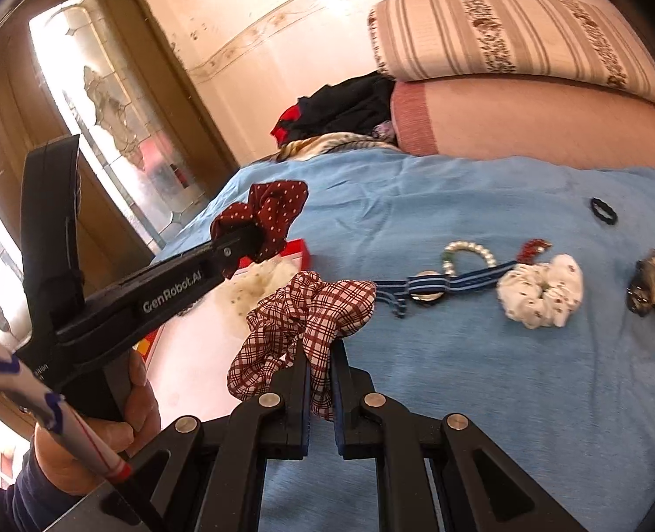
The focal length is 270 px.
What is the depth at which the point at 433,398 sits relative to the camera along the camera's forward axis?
18.5cm

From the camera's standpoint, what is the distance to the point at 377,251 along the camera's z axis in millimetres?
339

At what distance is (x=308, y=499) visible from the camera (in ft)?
0.481

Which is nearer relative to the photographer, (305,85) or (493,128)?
(493,128)

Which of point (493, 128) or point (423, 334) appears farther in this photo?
point (493, 128)

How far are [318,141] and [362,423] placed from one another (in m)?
0.721

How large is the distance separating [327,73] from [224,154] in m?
0.636

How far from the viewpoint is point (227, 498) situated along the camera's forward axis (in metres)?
0.038

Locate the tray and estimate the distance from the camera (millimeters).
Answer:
[301,255], 338 millimeters

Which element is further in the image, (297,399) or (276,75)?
(276,75)

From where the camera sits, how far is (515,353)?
0.595 feet

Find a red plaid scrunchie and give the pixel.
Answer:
[308,316]

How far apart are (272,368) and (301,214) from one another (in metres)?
0.398

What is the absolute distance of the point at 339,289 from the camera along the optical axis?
118 millimetres

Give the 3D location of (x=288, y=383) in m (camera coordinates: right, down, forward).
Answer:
(-0.013, 0.042, 0.088)

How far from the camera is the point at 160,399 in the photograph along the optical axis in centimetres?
26.3

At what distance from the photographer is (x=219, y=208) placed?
702 mm

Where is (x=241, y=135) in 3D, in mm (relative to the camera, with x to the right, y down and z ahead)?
(-422, -655, 1177)

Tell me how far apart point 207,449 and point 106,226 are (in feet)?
3.500
